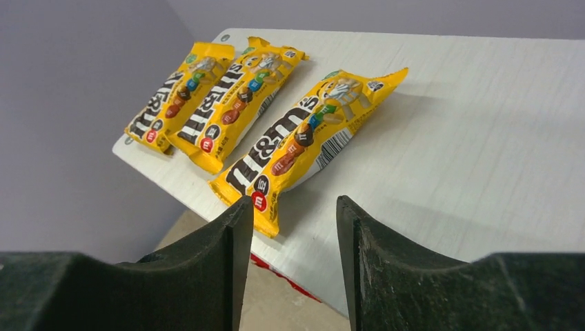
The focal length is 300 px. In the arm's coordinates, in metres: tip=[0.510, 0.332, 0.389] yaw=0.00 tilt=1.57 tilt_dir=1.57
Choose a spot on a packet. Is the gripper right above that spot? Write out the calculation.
Packet: pixel (161, 118)
Spot straight below the gripper: (313, 225)
Offset right in the image ≈ -0.129 m
Offset up in the image ≈ 0.117 m
Image right, in the arm's axes = (cos(yaw), sin(yaw)) = (cos(0.00), sin(0.00)) = (1.000, 0.000)
Image up, in the arm's axes = (-sin(yaw), cos(yaw)) = (0.000, 1.000)
Move = offset right × image right + offset up × image up = -0.129 × (1.000, 0.000) + 0.117 × (0.000, 1.000) = (-0.129, 0.117) m
Goal = tip + move = (0.510, 0.332) + (-0.129, 0.117) = (0.381, 0.449) m
Length of the move = √((-0.129)² + 0.117²) = 0.174 m
Lined up (within 0.02 m)? 0.174 ≥ 0.02, so no
